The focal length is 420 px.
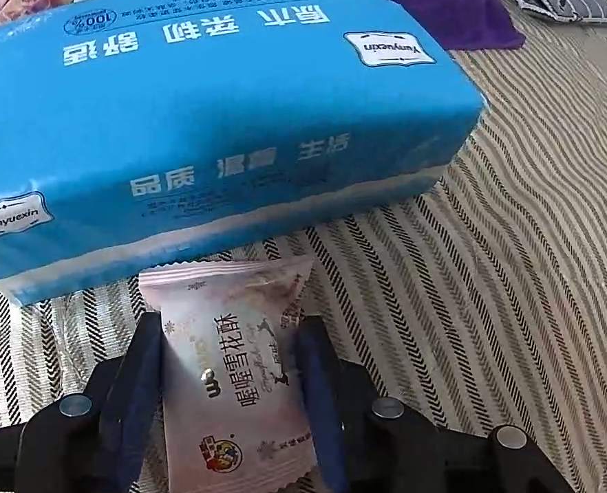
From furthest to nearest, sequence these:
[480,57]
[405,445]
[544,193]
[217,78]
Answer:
[480,57]
[544,193]
[217,78]
[405,445]

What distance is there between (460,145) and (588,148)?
14.5cm

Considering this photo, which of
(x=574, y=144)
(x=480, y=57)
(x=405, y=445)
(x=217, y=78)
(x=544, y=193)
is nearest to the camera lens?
(x=405, y=445)

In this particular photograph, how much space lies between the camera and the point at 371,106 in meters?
0.103

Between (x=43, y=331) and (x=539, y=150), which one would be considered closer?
(x=43, y=331)

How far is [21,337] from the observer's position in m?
0.111

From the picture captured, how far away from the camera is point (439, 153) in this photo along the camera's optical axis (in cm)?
13.1

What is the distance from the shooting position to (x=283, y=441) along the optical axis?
0.099 meters

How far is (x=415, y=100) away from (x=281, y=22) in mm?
44

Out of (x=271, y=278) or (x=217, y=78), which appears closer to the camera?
(x=217, y=78)

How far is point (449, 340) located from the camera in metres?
0.137

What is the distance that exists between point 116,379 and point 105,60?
3.13 inches

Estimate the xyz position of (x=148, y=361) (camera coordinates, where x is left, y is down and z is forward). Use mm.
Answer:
(36, 28, 94)

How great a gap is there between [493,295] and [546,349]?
0.033 m

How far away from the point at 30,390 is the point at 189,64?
0.350ft

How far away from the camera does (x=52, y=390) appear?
0.106 m

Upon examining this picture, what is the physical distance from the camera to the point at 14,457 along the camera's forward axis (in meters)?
0.060

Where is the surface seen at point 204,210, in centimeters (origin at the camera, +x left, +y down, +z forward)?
(2.6, -0.9, 10.8)

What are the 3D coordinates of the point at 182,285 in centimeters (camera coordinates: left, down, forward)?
(3.4, 1.1, 11.7)

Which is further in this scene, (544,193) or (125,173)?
(544,193)

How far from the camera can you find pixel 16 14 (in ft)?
0.449

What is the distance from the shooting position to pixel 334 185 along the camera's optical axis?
0.405ft

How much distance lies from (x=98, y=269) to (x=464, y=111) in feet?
0.388
